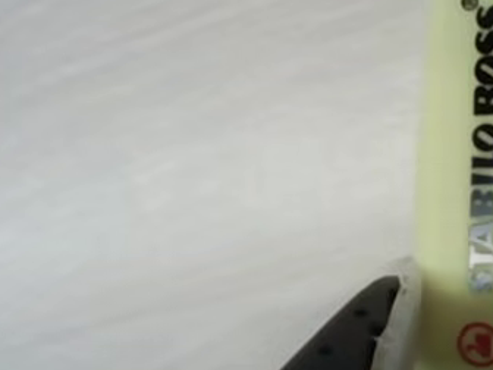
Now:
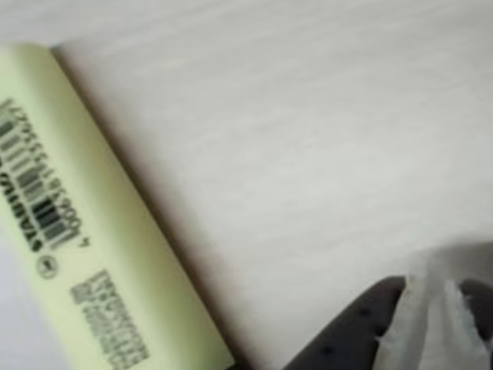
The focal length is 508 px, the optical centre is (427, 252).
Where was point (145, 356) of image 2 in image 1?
out of view
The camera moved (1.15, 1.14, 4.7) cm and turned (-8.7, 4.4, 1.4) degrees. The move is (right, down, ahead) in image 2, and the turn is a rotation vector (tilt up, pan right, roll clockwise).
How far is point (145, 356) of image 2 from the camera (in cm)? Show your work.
Same point in image 1: out of view, so can't triangulate
Estimated depth ≈ 14.8 cm
